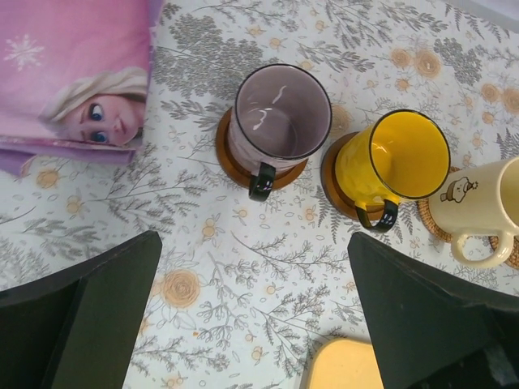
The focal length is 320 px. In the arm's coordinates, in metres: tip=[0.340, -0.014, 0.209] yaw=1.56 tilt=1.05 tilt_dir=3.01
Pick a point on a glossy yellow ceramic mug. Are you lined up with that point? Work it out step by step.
Glossy yellow ceramic mug: pixel (395, 161)
Where the gripper would land if lowered vertically: (217, 245)
Error right in the picture: about 0.205 m
Error up in the picture: about 0.100 m
Picture right, in the arm's axes = (cos(yaw), sin(yaw)) = (cos(1.56), sin(1.56)) = (0.011, 1.000)
Picture up, in the arm's axes = (-sin(yaw), cos(yaw)) = (-1.000, 0.011)
Move = error right * picture right + error up * picture up = 0.205 * (0.011, 1.000) + 0.100 * (-1.000, 0.011) = (-0.098, 0.206) m
New position = tip + move = (0.340, -0.014) + (-0.098, 0.206) = (0.242, 0.192) m
Distance to move = sqrt((-0.098)^2 + 0.206^2) = 0.228 m
Lined up (within 0.02 m)? 0.228 >= 0.02, so no
